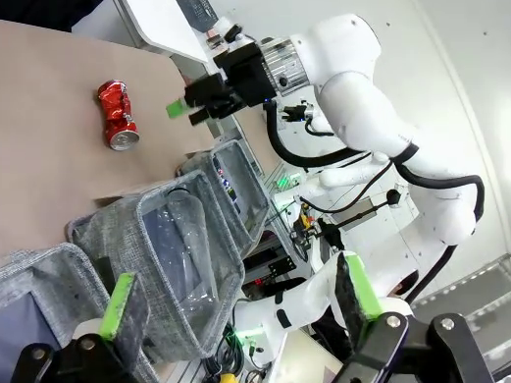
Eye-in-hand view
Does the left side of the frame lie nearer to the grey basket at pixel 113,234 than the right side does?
yes
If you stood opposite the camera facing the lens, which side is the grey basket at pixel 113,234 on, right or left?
right
